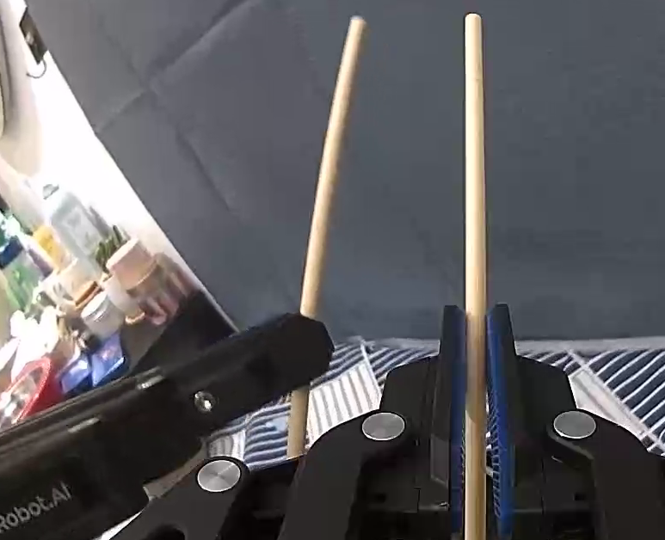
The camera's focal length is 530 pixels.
the surface at (274, 239) distance from viewpoint = 47.6 centimeters
the surface at (579, 242) distance from viewpoint = 29.0 centimeters
the surface at (442, 203) distance from viewpoint = 32.9 centimeters
the surface at (451, 396) distance from viewpoint = 8.8 centimeters
